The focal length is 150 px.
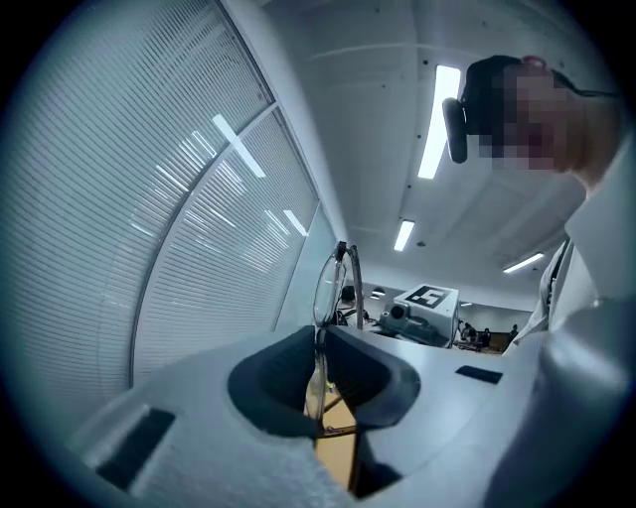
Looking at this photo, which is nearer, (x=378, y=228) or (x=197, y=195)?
(x=197, y=195)

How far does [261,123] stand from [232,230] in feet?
2.308

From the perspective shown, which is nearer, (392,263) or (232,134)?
(232,134)

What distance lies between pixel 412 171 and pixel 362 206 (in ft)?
4.250

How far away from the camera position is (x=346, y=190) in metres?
2.675

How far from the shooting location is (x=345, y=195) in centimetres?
268.7

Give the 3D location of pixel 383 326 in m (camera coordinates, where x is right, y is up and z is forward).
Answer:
(0.091, -0.106, 0.189)

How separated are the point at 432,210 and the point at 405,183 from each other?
0.944m

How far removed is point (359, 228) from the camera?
375.3 cm

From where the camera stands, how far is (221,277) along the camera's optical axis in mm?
741

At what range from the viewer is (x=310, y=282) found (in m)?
1.911

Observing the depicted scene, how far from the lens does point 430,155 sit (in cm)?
114.6

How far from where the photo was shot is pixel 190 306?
0.582 m

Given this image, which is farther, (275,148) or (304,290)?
(304,290)

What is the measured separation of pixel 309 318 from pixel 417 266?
354.4 centimetres

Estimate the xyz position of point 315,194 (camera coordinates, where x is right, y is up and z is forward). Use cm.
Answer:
(-3.0, 64.0, 161.5)

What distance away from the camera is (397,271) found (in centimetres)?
405.2
